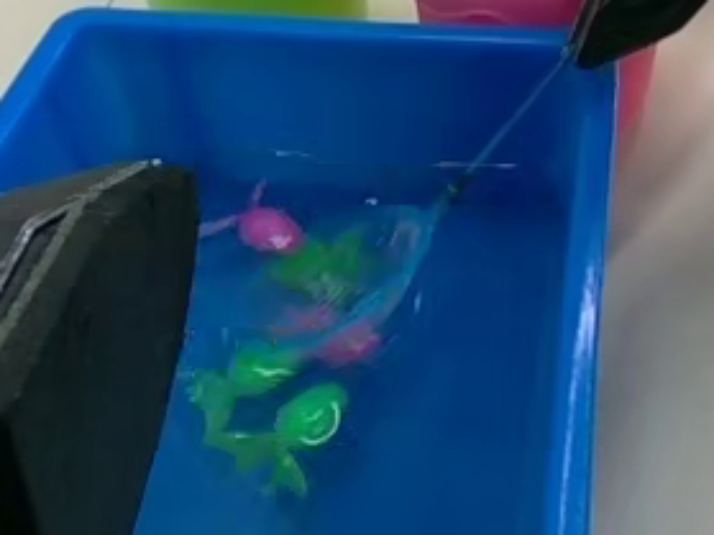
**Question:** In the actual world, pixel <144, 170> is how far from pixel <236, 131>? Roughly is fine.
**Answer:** 27 cm

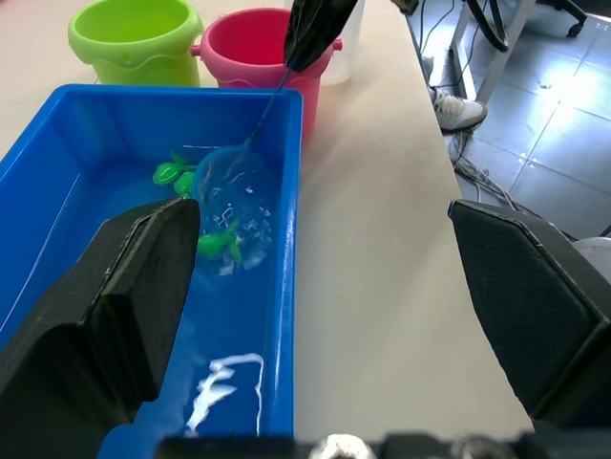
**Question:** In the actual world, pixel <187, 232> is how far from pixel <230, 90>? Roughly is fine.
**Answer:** 22 cm

